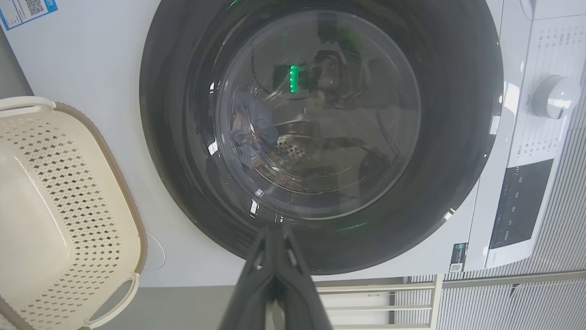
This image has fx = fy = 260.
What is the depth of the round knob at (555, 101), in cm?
34.7
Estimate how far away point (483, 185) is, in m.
0.379
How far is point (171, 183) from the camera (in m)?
0.389
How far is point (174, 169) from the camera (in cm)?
37.9
